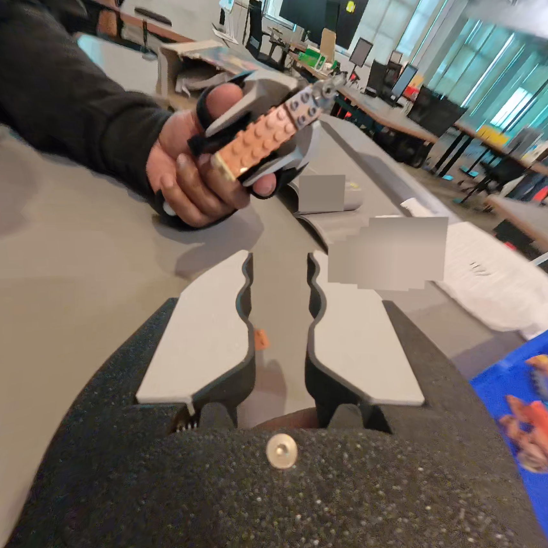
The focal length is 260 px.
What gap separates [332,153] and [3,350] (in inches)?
24.61

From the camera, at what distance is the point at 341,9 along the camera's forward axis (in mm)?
4116

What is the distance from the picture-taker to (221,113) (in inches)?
7.57

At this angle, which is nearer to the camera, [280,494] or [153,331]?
[280,494]

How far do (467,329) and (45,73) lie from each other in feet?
1.734

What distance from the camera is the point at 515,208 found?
1.422 meters

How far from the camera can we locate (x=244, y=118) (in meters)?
0.198

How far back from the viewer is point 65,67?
0.263 metres

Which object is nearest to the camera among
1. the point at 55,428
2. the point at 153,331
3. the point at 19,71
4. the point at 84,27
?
the point at 153,331

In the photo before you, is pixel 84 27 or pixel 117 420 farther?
pixel 84 27

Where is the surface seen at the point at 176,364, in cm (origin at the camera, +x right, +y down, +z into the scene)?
(-2.6, 2.4, 7.1)

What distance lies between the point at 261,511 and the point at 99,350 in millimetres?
168

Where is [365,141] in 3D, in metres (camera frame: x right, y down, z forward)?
(0.280, -0.406, 0.782)

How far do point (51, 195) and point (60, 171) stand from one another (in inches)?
1.68

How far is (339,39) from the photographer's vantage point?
4381 millimetres

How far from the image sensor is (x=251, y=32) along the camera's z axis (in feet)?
11.622

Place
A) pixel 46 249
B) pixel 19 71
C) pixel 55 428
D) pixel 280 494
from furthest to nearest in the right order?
pixel 19 71 → pixel 46 249 → pixel 55 428 → pixel 280 494

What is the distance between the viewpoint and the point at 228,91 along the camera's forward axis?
18.4 centimetres

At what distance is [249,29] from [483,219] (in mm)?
4497

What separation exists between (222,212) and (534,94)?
7382mm

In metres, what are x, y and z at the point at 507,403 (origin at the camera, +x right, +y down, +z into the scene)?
(0.224, 0.124, 0.242)

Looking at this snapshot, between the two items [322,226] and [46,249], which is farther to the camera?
[322,226]

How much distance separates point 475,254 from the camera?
39.1cm
